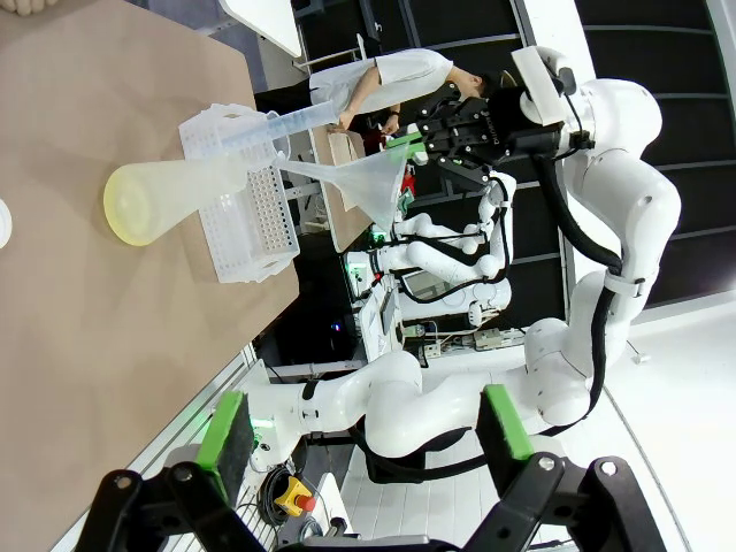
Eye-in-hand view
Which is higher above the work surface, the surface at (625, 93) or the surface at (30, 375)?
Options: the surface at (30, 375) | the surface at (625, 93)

the surface at (625, 93)

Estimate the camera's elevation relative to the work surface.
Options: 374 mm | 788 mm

374 mm

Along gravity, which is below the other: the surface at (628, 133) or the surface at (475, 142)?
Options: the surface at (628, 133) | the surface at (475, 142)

the surface at (475, 142)

